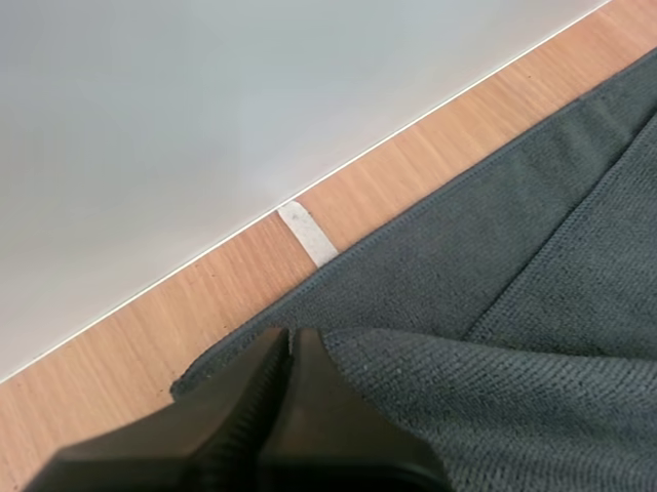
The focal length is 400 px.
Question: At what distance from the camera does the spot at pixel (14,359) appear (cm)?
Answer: Approximately 15.4 cm.

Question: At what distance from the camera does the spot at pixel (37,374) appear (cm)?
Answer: Approximately 15.9 cm.

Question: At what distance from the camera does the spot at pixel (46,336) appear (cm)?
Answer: Approximately 15.6 cm.

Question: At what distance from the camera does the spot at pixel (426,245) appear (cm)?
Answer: Approximately 17.6 cm.

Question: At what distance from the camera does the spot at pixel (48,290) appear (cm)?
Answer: Approximately 14.5 cm.

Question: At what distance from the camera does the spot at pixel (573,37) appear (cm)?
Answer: Approximately 21.2 cm.

